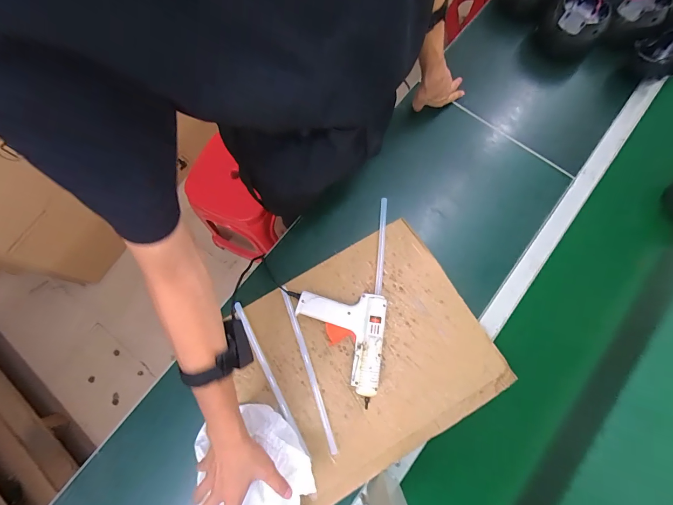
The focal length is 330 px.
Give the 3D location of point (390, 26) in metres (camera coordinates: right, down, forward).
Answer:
(0.051, -0.217, 0.314)

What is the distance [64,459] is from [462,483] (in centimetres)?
134.2

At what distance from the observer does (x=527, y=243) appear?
660 millimetres

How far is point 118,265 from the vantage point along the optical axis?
4.854 ft

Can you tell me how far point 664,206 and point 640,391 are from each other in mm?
390

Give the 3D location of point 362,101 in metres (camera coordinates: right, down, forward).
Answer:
(0.029, -0.171, 0.370)

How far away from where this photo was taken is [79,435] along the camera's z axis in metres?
1.235

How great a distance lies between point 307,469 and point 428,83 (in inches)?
27.01

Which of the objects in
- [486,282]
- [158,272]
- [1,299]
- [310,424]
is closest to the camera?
[158,272]

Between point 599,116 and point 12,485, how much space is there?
196.4cm

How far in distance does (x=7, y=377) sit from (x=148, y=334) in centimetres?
47.8

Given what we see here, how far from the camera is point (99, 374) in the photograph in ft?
4.120

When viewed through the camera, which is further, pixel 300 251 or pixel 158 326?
pixel 158 326

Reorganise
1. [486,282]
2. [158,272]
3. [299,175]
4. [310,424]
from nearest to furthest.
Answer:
[158,272] → [299,175] → [310,424] → [486,282]

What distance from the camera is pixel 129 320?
1.401 meters

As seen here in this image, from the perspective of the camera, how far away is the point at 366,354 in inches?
22.08

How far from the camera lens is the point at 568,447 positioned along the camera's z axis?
0.582 meters

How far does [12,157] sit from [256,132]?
3.260 feet

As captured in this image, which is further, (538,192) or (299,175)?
(538,192)

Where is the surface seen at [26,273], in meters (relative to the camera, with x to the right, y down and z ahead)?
(-1.349, 0.090, 1.420)

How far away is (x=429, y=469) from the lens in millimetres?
851

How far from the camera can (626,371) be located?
0.597 meters

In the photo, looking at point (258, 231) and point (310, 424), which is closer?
point (310, 424)
